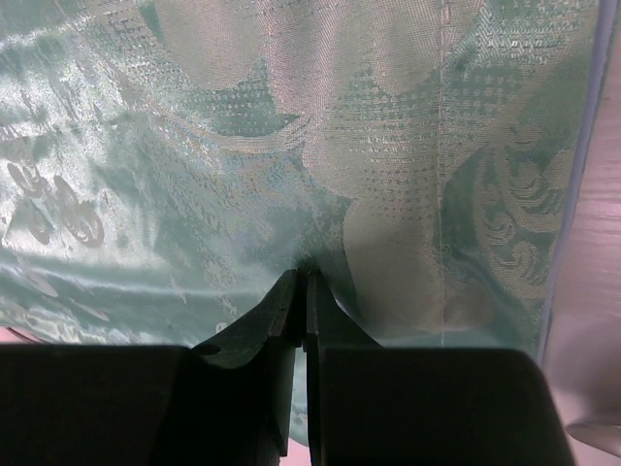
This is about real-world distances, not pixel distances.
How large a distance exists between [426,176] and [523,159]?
2.3 centimetres

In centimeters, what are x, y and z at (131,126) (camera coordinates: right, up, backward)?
(-7.3, 4.0, -14.6)

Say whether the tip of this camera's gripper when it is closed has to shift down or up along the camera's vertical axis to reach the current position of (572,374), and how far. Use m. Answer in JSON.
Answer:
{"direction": "down", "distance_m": 0.025}

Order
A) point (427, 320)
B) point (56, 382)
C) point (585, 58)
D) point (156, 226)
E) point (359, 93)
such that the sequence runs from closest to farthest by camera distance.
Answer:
point (56, 382), point (585, 58), point (359, 93), point (427, 320), point (156, 226)

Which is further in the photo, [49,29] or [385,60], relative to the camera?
[49,29]

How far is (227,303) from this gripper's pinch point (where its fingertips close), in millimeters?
46

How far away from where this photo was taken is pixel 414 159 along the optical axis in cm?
10.1

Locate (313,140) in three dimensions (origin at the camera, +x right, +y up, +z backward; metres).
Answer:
(-0.002, 0.026, -0.112)

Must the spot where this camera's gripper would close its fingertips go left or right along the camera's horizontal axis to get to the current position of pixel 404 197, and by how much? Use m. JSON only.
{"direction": "right", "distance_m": 0.030}

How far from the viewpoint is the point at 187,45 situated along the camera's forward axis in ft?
0.387

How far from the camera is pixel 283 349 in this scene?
8.9 centimetres

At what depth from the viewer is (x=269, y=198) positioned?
131mm

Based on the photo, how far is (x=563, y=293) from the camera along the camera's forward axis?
0.102 meters

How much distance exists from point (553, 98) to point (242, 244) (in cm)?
11.1

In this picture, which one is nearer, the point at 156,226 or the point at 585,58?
the point at 585,58

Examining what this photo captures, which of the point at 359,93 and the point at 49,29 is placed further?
the point at 49,29

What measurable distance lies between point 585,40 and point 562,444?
7.7 centimetres

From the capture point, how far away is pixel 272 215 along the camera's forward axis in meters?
0.134

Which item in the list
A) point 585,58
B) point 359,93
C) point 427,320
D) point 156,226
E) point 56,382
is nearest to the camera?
point 56,382

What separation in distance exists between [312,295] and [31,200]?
0.178 meters

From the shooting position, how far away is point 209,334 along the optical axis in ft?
0.631

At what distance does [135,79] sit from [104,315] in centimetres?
16.1

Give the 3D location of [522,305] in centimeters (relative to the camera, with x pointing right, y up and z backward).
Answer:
(5.7, -2.1, -10.7)

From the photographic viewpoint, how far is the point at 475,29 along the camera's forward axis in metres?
0.081

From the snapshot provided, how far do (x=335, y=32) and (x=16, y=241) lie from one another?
23.7 cm

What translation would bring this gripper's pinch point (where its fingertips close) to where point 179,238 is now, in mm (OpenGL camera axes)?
(-55, 16, -17)

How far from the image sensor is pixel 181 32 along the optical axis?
11.6cm
